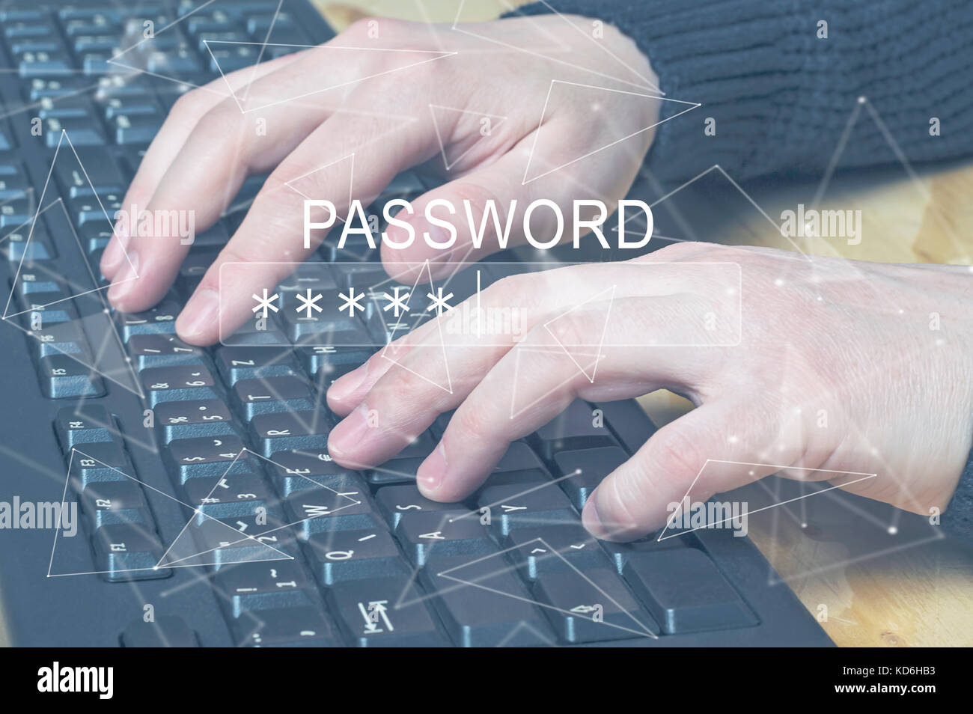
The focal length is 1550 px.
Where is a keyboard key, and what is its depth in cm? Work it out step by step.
Location: (686, 591)
Endpoints: (626, 563), (755, 623)
Size in pixels = √((755 − 626)² + (623 − 563)²) = 142 px
Actual size ≈ 2.4 cm
Distance = focal length × actual size ÷ size in pixels = 1550 × 2.4 ÷ 142 = 26.2 cm
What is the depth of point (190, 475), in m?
0.274
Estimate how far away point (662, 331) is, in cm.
29.6
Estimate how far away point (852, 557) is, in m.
0.288
